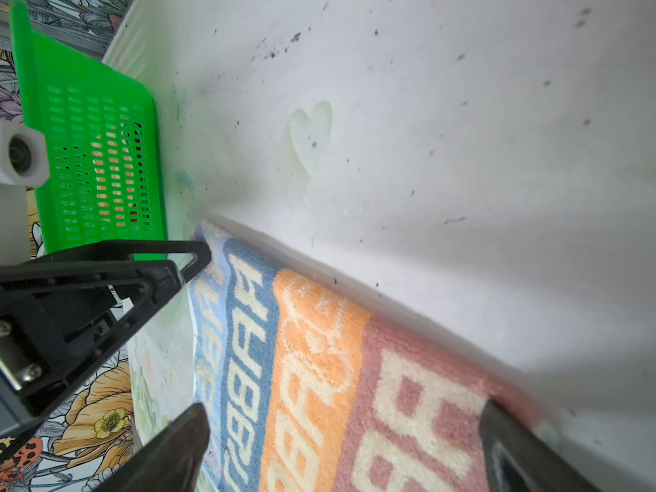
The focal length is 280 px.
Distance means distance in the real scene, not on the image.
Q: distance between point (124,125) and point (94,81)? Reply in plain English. Somewhere around 3.7 cm.
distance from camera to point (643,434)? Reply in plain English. The camera is 6.4 cm from point (643,434).
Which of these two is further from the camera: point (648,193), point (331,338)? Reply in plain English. I think point (331,338).
